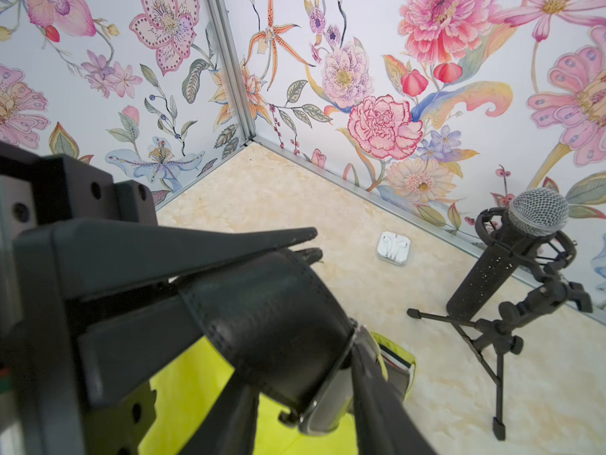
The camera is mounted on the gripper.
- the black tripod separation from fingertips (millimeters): 281
